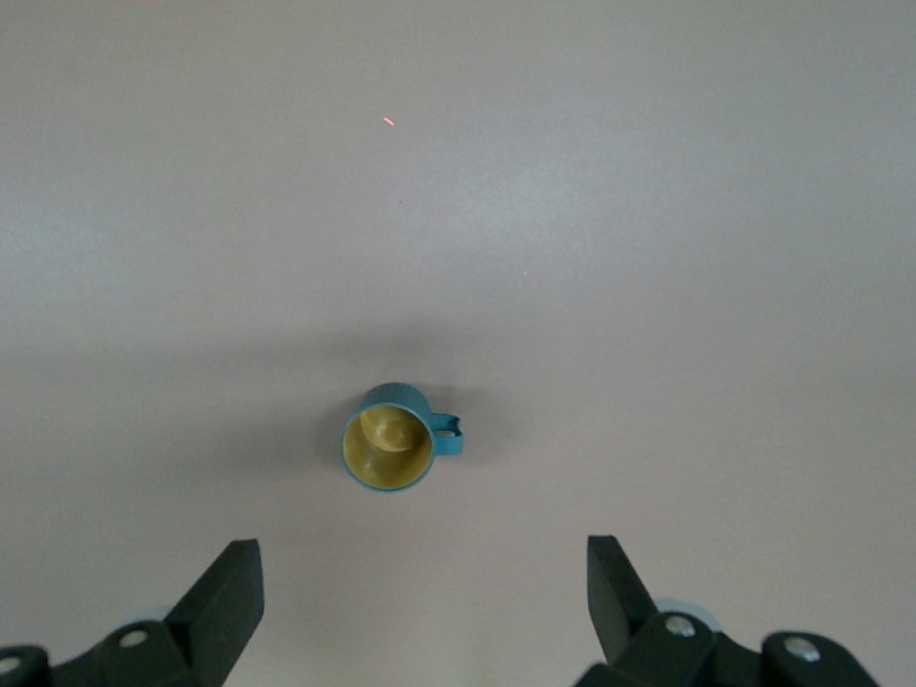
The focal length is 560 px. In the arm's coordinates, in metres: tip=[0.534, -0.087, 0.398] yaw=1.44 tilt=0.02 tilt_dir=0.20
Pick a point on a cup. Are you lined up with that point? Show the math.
Cup: pixel (392, 440)
Going straight down, the gripper lands at: (444, 350)
Gap right in the picture ~ -0.054 m
Gap up in the picture ~ -0.092 m
Picture right, in the arm's axes = (cos(yaw), sin(yaw)) = (cos(1.44), sin(1.44)) = (0.130, 0.991)
Picture up, in the arm's axes = (-sin(yaw), cos(yaw)) = (-0.991, 0.130)
Move = gap right * picture right + gap up * picture up = -0.054 * (0.130, 0.991) + (-0.092) * (-0.991, 0.130) = (0.084, -0.065) m
Goal = tip + move = (0.534, -0.087) + (0.084, -0.065) = (0.618, -0.152) m
Distance to move = sqrt(0.084**2 + (-0.065)**2) = 0.106 m
Lined up (within 0.02 m)? 0.106 >= 0.02, so no
